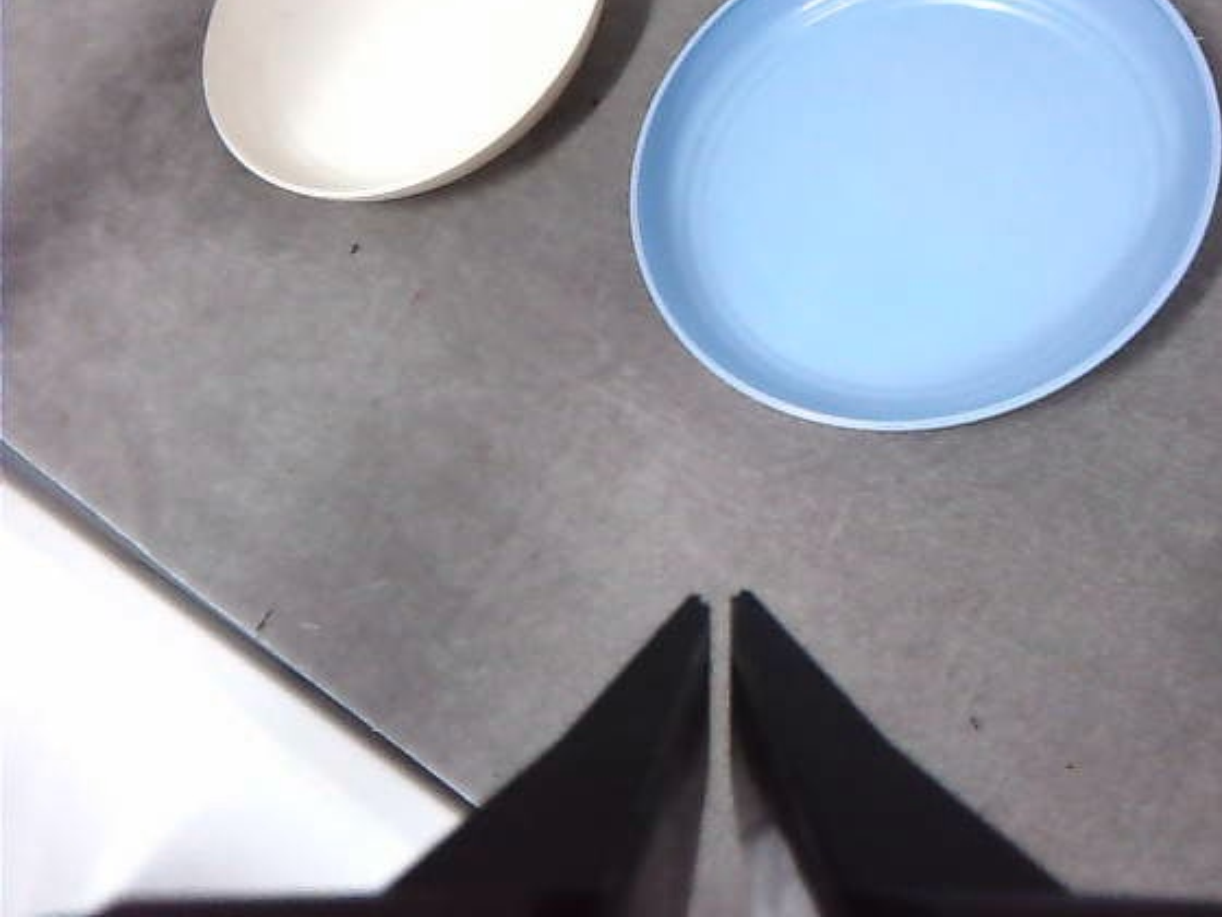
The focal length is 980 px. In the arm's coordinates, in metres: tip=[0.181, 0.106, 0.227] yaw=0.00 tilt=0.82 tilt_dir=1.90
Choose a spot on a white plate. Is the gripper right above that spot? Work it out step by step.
White plate: pixel (404, 12)
Going straight down, the gripper lands at: (929, 734)
Error right in the image: about -0.213 m
Error up in the image: about 0.315 m
Image right, in the arm's axes = (cos(yaw), sin(yaw)) = (cos(0.00), sin(0.00)) = (1.000, 0.000)
Image up, in the arm's axes = (-sin(yaw), cos(yaw)) = (0.000, 1.000)
Move = error right * image right + error up * image up = -0.213 * (1.000, 0.000) + 0.315 * (0.000, 1.000) = (-0.213, 0.315) m
New position = tip + move = (0.181, 0.106) + (-0.213, 0.315) = (-0.032, 0.421) m
Distance to move = sqrt((-0.213)^2 + 0.315^2) = 0.380 m
Lined up (within 0.02 m)? 0.380 >= 0.02, so no
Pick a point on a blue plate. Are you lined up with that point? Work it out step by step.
Blue plate: pixel (928, 158)
Going straight down, the gripper lands at: (929, 734)
Error right in the image: about 0.016 m
Error up in the image: about 0.197 m
Image right, in the arm's axes = (cos(yaw), sin(yaw)) = (cos(0.00), sin(0.00)) = (1.000, 0.000)
Image up, in the arm's axes = (-sin(yaw), cos(yaw)) = (0.000, 1.000)
Move = error right * image right + error up * image up = 0.016 * (1.000, 0.000) + 0.197 * (0.000, 1.000) = (0.016, 0.197) m
New position = tip + move = (0.181, 0.106) + (0.016, 0.197) = (0.197, 0.303) m
Distance to move = sqrt(0.016^2 + 0.197^2) = 0.198 m
Lined up (within 0.02 m)? 0.198 >= 0.02, so no
